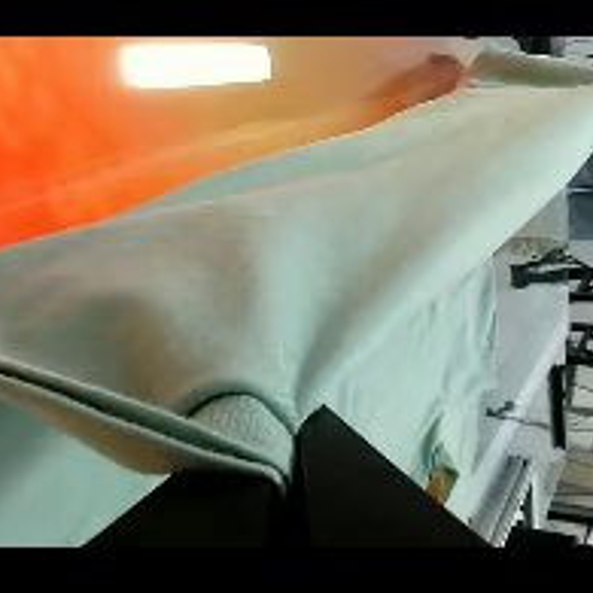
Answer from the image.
Question: hey which is further back, the spot at pixel (275,144) or the spot at pixel (56,92)
Answer: spot at pixel (275,144)

Question: What's the range from the camera to the spot at pixel (190,114) (millimeters)? Digits only.
Answer: 318

Question: I'm wondering how far the spot at pixel (500,454) is from the spot at pixel (305,110). (Unit: millimeters) Digits only.
Answer: 595

Question: Looking at this photo, what's the depth of the spot at pixel (554,266) (millimeters)? Digits only.
Answer: 1077

Question: Report the point-to-point distance between the spot at pixel (56,92) and the spot at pixel (554,266). (Unit: millimeters) Digits only.
Answer: 945

Question: Give me the depth of the spot at pixel (305,110). (Unit: millimeters) Digits only.
Answer: 402

Question: Find the distance between the spot at pixel (500,454) and the camera. (Unit: millimeters) Digits only.
Answer: 865

